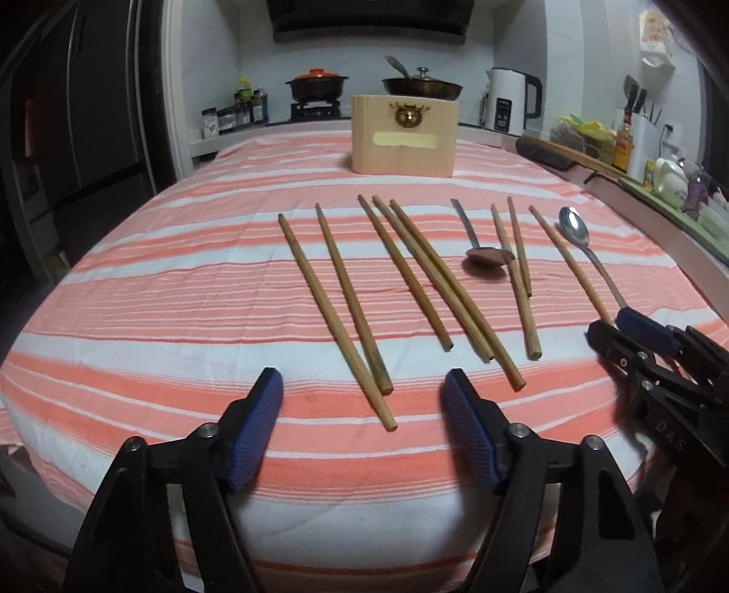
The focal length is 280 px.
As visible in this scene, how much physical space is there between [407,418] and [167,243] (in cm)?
28.6

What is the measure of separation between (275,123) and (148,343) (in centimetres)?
94.6

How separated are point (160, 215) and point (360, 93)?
48.01 inches

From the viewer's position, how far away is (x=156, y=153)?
649 mm

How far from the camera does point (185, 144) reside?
0.69 metres

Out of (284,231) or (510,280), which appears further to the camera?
(284,231)

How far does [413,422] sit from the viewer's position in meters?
0.10

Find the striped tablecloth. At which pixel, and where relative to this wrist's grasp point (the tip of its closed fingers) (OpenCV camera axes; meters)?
[182,283], offset (-0.139, -0.049, 0.056)

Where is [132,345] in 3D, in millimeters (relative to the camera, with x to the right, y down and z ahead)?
(-146, 28, 134)

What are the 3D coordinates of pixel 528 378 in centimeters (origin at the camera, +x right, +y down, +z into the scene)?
(8.3, 3.8, 11.8)

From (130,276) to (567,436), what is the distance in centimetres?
33.8

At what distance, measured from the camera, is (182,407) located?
0.11m

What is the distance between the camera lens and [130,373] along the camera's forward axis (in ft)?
0.38

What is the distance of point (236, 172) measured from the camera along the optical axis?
45.6cm

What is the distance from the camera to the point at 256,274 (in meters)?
0.19

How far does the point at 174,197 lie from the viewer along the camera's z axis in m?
0.38

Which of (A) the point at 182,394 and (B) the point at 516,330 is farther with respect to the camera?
(B) the point at 516,330

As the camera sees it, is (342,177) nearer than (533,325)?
No
